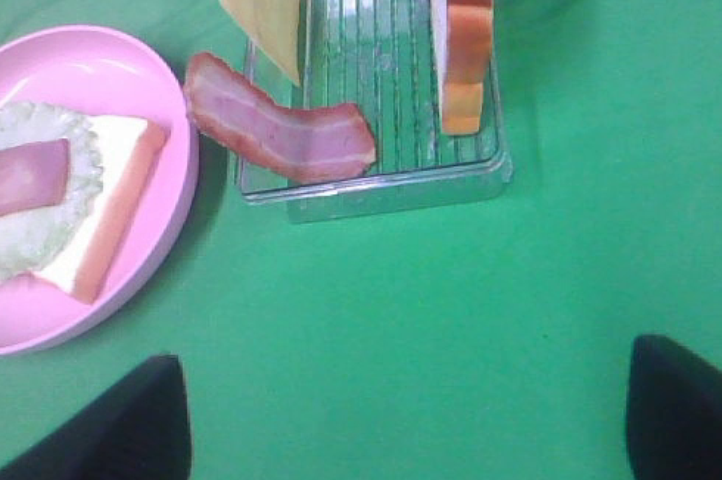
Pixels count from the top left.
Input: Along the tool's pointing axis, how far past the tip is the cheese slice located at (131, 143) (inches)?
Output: 12.1
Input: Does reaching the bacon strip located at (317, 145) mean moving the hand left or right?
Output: left
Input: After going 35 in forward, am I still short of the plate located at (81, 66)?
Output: No
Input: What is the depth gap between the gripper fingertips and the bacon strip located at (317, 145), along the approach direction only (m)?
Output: 0.293
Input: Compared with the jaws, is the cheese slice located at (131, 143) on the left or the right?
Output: left
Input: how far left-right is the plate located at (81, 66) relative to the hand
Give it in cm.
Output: left 19.1
